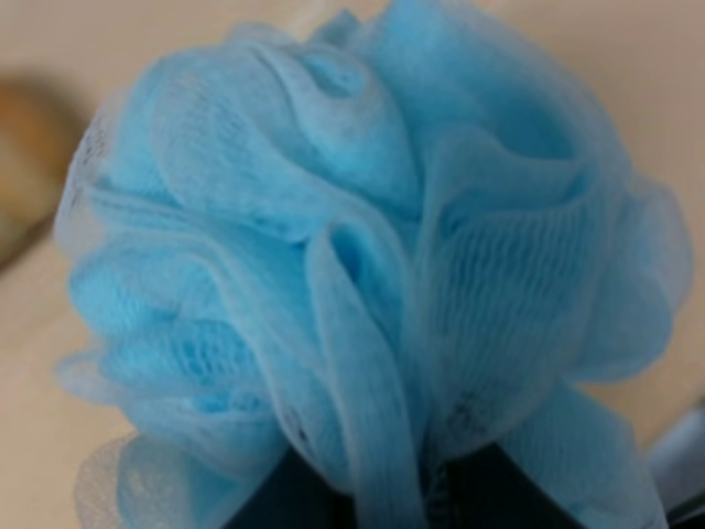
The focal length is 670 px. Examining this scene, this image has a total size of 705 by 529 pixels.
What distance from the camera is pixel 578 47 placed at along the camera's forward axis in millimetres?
306

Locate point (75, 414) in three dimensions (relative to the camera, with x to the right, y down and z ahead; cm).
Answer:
(-10.3, 5.8, 25.3)

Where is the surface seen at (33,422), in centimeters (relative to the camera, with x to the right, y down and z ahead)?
(-11.7, 6.0, 24.9)

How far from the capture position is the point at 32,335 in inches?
9.89

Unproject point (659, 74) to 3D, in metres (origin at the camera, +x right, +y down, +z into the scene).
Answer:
(0.143, -0.086, 0.313)

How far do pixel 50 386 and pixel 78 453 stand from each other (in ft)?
0.09

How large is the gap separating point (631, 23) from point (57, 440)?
0.998 feet

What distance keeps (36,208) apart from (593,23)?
9.94 inches

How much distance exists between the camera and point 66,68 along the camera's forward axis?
0.27 metres

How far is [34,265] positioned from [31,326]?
0.92 inches

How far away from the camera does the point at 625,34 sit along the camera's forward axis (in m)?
0.31

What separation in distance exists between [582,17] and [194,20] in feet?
0.57

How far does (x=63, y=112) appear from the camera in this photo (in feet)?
0.87

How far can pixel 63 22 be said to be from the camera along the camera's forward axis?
0.27 m

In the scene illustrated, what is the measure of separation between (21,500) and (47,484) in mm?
11

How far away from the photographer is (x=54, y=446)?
0.821ft

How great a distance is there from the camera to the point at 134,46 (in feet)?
0.89

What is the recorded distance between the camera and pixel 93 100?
0.27 metres
